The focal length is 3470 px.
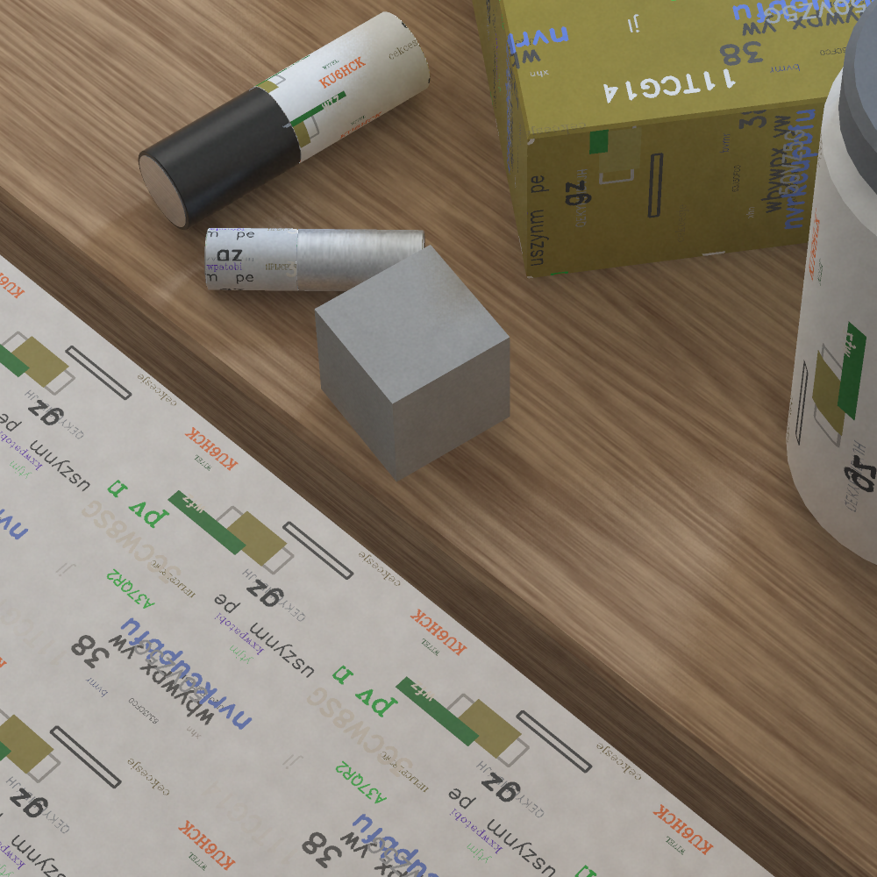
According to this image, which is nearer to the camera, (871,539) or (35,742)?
(871,539)

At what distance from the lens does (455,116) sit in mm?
831

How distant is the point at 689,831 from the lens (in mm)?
1593

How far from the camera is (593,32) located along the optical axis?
77.6cm

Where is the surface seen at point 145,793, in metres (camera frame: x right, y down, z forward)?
(-0.136, 0.164, 1.610)

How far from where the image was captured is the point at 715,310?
0.80 meters

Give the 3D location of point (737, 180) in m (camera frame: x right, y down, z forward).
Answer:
(0.068, -0.058, 0.783)

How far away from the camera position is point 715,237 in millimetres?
800

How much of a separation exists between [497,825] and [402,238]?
2.740ft

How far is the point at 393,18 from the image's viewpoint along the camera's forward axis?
32.33 inches

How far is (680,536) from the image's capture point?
76.4 cm

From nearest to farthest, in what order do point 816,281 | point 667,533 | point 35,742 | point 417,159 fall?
1. point 816,281
2. point 667,533
3. point 417,159
4. point 35,742

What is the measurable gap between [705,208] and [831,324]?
95 mm

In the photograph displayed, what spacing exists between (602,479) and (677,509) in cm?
1.8

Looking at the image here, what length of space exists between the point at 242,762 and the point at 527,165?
883 mm

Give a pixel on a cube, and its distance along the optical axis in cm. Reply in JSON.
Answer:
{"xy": [413, 362], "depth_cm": 75.3}

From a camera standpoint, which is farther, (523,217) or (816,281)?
(523,217)

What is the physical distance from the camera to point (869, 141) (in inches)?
25.80
